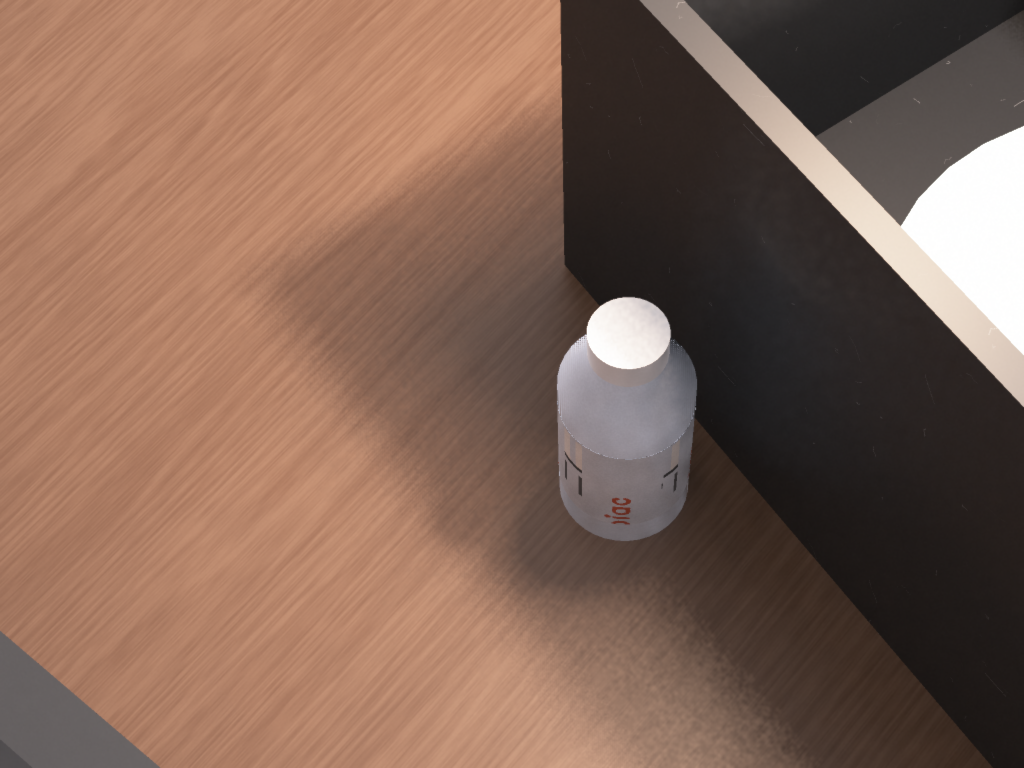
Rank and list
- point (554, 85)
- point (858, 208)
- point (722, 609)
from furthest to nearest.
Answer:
1. point (554, 85)
2. point (722, 609)
3. point (858, 208)

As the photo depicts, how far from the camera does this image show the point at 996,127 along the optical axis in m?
0.955

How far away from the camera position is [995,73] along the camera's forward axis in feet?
3.183

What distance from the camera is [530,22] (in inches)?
39.27

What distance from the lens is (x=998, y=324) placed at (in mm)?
859

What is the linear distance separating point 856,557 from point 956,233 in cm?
14.5

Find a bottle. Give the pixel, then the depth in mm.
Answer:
[625,422], 789 mm

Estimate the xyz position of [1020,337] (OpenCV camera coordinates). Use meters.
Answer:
(0.201, -0.018, 0.857)

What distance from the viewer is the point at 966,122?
3.141 ft

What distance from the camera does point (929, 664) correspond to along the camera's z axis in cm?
81.3

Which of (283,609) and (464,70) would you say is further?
(464,70)

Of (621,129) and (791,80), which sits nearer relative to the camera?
(621,129)

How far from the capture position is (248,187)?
956mm

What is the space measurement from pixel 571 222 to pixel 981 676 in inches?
9.97

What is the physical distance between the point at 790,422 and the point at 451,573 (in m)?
0.152

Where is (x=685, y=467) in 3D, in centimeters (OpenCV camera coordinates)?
(6.7, 3.2, 84.0)

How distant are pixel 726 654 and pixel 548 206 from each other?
0.222 m

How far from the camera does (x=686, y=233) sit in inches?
31.20
